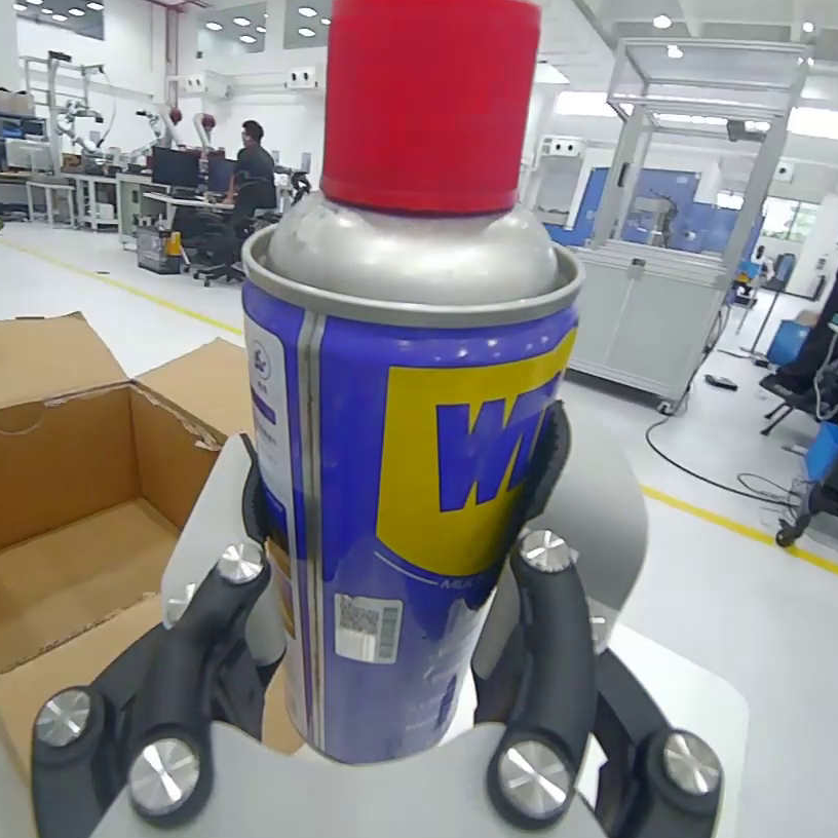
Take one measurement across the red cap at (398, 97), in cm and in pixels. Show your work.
True size ≈ 2.9 cm
Edges: (327, 91), (527, 109)
Size in pixels = √((527 − 327)² + (109 − 91)²) = 201 px
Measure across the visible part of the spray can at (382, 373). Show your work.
True size ≈ 5.4 cm
Edges: (251, 383), (567, 361)
Size in pixels = √((567 − 251)² + (383 − 361)²) = 317 px
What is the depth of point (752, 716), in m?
1.173
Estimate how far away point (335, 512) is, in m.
0.087
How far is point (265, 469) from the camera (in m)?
0.097
